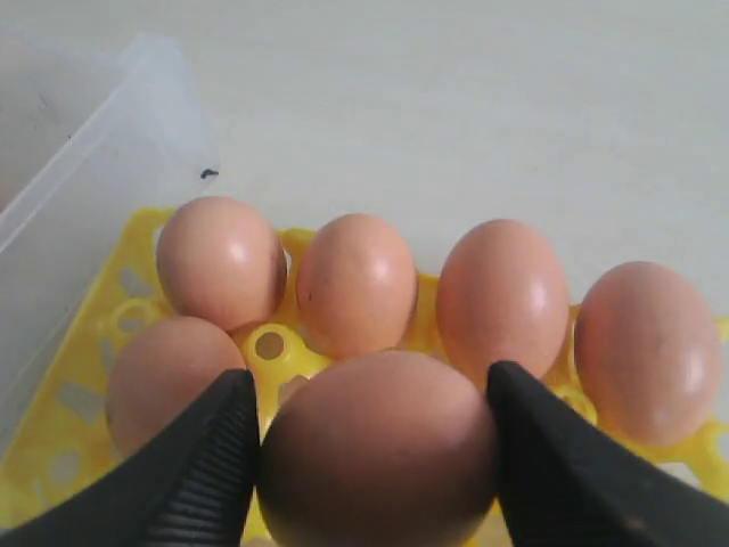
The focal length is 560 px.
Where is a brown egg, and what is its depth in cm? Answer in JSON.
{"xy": [378, 455], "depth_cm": 8.9}
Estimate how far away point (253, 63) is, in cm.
32.0
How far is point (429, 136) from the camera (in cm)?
29.4
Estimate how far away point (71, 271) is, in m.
0.218
